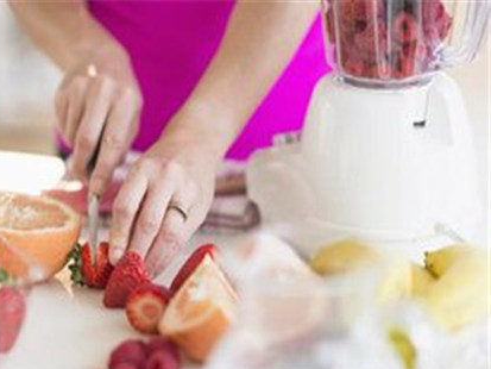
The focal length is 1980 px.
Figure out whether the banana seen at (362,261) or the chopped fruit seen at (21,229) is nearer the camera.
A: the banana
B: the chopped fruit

A

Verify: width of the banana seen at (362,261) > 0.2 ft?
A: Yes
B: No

B

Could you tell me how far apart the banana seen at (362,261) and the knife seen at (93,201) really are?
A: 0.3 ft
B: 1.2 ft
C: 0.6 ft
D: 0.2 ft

B

